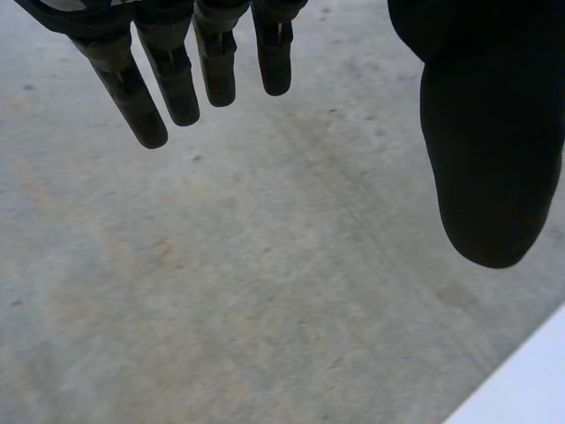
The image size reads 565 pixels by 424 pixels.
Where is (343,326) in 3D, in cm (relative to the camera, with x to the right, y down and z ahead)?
(8.2, 15.1, 46.8)

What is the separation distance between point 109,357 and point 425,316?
0.426 m

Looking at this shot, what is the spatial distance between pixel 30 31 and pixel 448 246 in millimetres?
730

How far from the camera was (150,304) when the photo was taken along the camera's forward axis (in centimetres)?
46.7

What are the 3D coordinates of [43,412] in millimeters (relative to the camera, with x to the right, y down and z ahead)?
(-303, 249, 435)

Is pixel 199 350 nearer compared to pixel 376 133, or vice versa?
pixel 199 350

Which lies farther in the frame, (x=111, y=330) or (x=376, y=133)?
(x=376, y=133)

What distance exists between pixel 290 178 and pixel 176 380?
1.029 ft

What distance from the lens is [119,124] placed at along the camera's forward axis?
1.712 ft

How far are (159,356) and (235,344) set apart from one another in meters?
0.100

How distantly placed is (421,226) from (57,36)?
25.24 inches

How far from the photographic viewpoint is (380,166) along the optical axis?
52.0 cm

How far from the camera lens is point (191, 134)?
521 mm

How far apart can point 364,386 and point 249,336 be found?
164 mm

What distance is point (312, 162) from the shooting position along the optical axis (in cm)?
51.8

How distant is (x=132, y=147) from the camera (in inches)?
20.27

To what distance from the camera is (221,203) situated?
0.500m

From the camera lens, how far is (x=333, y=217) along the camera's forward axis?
1.642ft

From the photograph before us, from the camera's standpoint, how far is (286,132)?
0.527 metres

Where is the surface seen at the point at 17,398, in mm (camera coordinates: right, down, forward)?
(-338, 234, 438)
